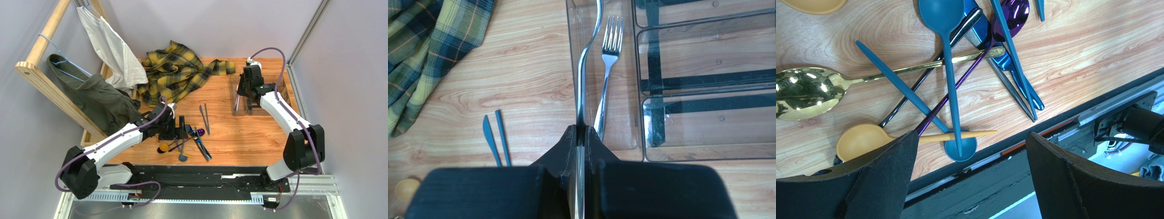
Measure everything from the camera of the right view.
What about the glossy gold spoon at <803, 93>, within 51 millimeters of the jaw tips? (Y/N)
N
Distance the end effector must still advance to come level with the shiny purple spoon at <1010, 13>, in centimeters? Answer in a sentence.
Projected onto the approach axis, the distance from the fingertips to the shiny purple spoon at <1010, 13> comes to 12.3 centimeters.
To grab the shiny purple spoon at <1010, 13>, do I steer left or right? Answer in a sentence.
To line up with the shiny purple spoon at <1010, 13>, the gripper must shift right.
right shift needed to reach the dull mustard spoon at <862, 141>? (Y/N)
N
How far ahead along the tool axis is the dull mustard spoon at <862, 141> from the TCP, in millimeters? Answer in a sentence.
Counting only the direction the gripper points, the dull mustard spoon at <862, 141> is ahead of the jaw tips by 14 millimeters.
